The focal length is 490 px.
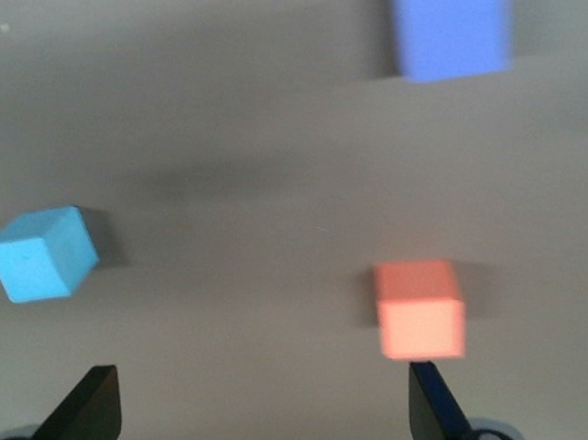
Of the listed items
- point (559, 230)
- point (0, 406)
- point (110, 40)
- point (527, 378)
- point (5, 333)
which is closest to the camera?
point (110, 40)

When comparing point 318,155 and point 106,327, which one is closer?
point 318,155

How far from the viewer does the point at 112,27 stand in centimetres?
37.9

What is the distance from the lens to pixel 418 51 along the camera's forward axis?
0.306 m

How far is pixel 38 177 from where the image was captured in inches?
17.98

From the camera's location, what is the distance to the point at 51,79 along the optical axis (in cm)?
40.6

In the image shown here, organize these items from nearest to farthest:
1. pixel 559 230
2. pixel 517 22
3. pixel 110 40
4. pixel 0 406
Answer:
pixel 517 22, pixel 110 40, pixel 559 230, pixel 0 406

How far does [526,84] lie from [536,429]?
386 millimetres

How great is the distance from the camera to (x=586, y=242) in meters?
0.426

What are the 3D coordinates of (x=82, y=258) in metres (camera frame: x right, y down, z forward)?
(-0.200, 0.036, 0.467)

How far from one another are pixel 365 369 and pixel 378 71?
312mm

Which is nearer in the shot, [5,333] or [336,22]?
[336,22]

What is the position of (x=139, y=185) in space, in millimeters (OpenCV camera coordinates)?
(-141, -32, 448)

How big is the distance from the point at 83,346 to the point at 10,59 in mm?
317

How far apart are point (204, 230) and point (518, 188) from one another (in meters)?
0.280

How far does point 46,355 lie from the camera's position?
57.3 centimetres

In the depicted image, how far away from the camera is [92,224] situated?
1.563 feet

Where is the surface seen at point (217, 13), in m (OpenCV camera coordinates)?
(-0.058, -0.157, 0.366)

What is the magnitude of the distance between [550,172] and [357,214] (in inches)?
6.41

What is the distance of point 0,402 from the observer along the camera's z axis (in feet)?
2.046

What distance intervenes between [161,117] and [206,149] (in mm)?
46

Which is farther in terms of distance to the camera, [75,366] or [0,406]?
[0,406]

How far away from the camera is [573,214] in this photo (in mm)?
415
